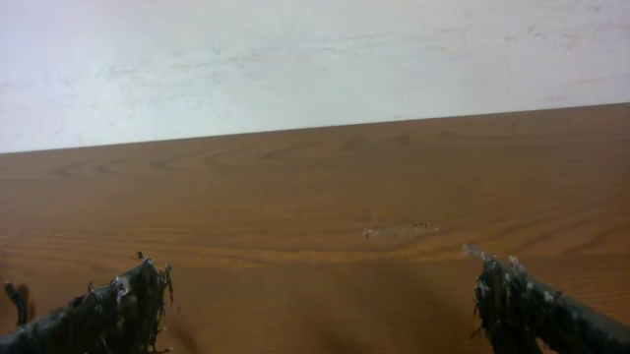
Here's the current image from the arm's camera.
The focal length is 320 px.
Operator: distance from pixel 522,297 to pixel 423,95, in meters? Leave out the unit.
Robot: 0.557
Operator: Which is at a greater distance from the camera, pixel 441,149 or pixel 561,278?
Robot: pixel 441,149
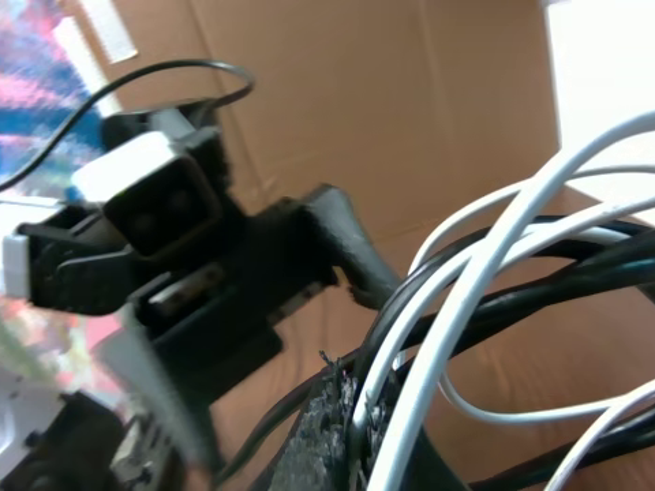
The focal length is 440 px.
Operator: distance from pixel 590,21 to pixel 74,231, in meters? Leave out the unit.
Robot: 0.788
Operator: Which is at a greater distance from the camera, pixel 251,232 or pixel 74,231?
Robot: pixel 74,231
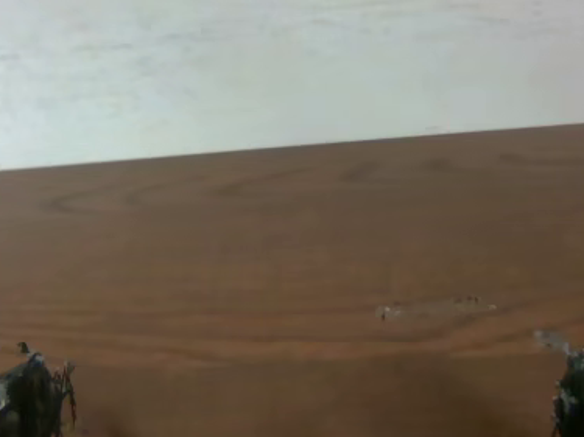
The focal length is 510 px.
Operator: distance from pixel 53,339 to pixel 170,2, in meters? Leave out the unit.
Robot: 0.373
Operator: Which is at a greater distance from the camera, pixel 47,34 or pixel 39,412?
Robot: pixel 47,34
